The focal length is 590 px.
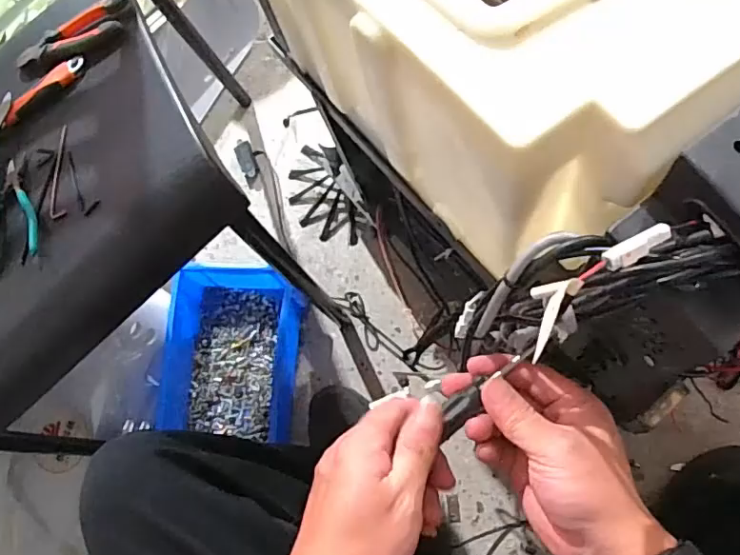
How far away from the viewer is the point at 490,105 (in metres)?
0.250

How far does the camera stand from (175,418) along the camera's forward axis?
2.724ft

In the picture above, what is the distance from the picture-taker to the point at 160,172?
1.500 ft

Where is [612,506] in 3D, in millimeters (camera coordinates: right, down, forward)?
(117, 115, 260)

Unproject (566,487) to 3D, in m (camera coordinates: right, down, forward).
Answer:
(0.095, 0.105, 0.269)

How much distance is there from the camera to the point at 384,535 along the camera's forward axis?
263 millimetres

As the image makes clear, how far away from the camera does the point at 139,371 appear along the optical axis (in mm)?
805

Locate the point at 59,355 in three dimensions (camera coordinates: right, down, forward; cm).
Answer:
(-28.1, 5.4, 46.6)

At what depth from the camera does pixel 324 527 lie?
0.883 feet

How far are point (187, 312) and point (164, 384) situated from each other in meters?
0.110

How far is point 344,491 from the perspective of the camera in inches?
10.75

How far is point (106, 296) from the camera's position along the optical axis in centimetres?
46.0

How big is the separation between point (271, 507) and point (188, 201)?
0.238 meters

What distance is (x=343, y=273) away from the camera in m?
0.888
